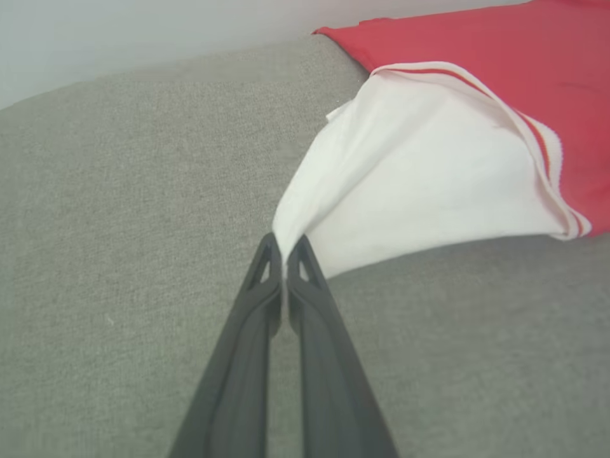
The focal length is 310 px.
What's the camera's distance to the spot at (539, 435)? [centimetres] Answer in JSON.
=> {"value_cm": 14.8}
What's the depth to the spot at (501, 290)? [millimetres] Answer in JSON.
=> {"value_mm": 176}
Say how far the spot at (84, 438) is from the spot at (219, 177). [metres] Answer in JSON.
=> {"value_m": 0.167}
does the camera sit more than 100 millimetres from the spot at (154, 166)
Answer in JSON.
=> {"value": true}
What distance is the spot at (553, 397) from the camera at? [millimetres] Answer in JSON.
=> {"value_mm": 154}
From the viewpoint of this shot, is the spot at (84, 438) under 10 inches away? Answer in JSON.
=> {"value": true}
